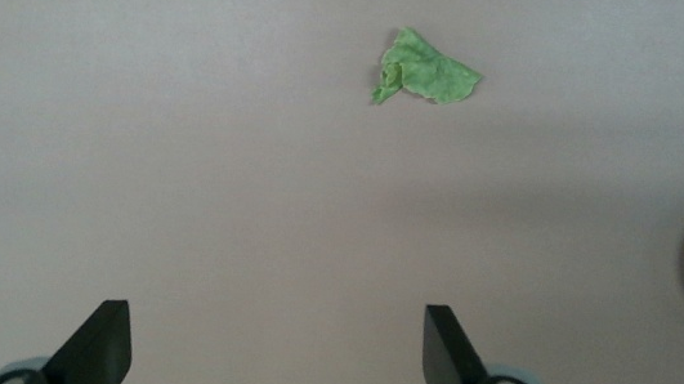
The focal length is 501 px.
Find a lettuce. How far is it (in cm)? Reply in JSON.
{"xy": [424, 71], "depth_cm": 59.4}
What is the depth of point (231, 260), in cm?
66.8
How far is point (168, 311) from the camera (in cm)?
68.6
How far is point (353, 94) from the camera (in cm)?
62.3
